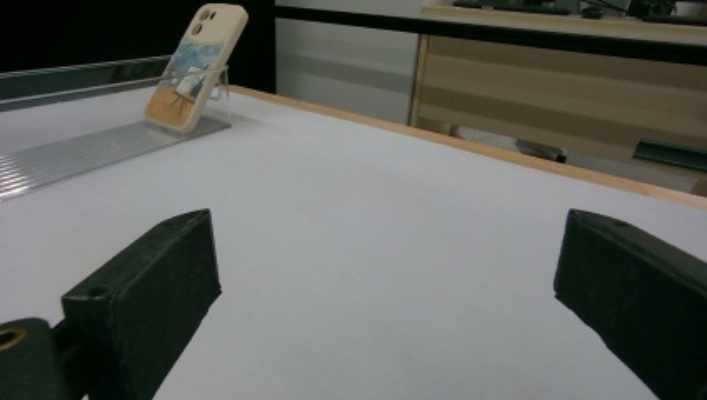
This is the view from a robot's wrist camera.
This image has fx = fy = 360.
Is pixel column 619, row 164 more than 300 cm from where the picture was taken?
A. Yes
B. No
B
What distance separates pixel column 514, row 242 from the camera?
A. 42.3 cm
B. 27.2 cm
B
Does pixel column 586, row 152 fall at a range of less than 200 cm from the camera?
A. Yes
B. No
A
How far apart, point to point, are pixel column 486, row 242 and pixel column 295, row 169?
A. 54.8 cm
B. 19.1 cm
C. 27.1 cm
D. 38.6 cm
B
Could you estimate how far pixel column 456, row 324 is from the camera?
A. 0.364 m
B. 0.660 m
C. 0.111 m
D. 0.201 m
D
